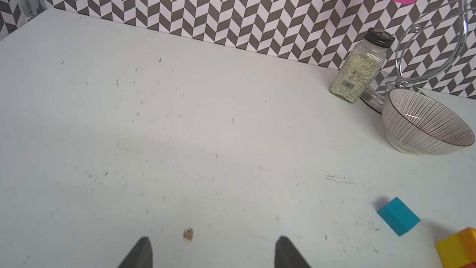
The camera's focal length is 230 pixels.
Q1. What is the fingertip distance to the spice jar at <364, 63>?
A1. roughly 41.4 centimeters

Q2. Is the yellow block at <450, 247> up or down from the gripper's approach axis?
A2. Go down.

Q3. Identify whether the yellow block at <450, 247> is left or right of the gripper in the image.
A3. Going by the photo, right.

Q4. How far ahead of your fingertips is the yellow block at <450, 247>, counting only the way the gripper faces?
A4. The yellow block at <450, 247> is 9.8 centimeters ahead.

